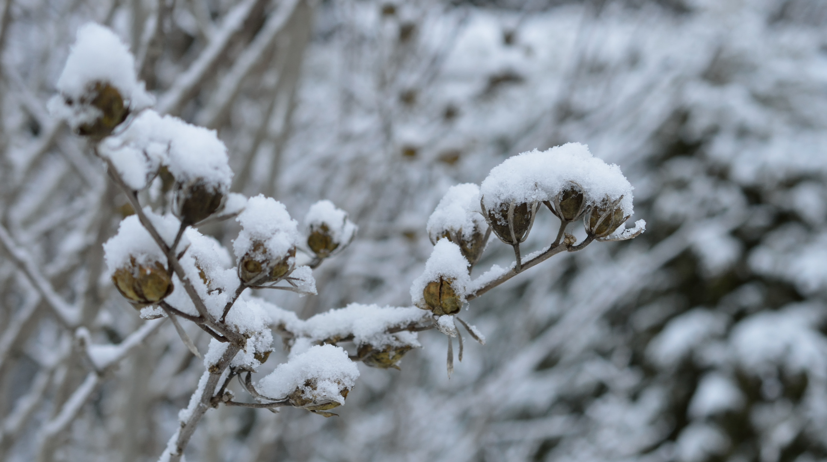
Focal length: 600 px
Operator: Judging from the image, how far is the dried seed pod at (x=313, y=400) from the snow clump on branch at (x=177, y=158)? Reply in plain English.
Robot: Straight line: 9.7 centimetres.
Operator: I need to know which is nearer the camera, the snow cap on seed pod at (x=551, y=184) or the snow-laden twig at (x=170, y=258). Reply in plain English.
Robot: The closer one is the snow-laden twig.
Operator: Longest visible extent of the snow clump on branch at (x=177, y=158)? Reply in plain English.
Robot: That's around 3.8 centimetres.
